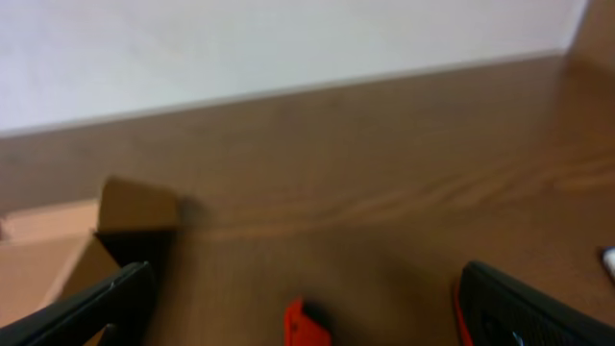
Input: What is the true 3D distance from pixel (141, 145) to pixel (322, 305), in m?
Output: Somewhere around 0.386 m.
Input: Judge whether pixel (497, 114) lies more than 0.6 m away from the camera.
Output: no
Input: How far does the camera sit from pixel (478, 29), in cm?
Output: Somewhere near 55.7 cm.
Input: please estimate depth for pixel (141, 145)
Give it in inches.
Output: Close to 19.0 in.
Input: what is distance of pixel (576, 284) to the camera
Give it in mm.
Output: I'd say 236 mm.
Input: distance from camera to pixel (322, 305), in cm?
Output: I'd estimate 24.7 cm.
